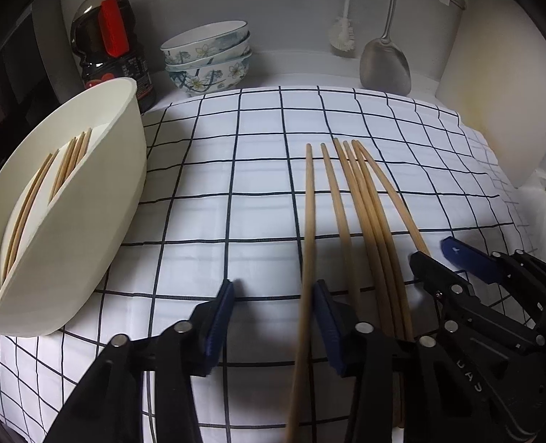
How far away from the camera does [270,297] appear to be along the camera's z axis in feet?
0.406

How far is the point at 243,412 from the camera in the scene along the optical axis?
8.5 cm

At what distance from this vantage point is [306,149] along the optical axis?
0.194m

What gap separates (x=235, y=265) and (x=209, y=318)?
5.3 centimetres

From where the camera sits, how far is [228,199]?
16.2 centimetres

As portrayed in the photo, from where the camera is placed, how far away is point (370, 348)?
0.062 metres

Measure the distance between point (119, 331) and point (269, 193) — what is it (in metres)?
0.148

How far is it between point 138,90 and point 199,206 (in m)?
0.233

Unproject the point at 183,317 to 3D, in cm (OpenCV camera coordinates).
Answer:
(-5.3, 5.7, 11.5)

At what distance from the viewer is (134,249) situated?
5.45 inches

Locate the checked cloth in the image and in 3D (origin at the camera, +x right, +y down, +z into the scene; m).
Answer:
(237,213), at (-0.025, -0.006, 0.156)

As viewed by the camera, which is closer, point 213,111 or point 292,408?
point 292,408

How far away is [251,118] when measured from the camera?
217mm

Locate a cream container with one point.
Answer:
(93, 205)

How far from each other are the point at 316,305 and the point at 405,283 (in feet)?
0.226

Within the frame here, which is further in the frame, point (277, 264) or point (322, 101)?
point (322, 101)

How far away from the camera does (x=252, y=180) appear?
0.568ft

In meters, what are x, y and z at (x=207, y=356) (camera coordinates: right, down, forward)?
(-0.024, 0.048, 0.066)

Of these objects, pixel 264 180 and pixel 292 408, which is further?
pixel 264 180
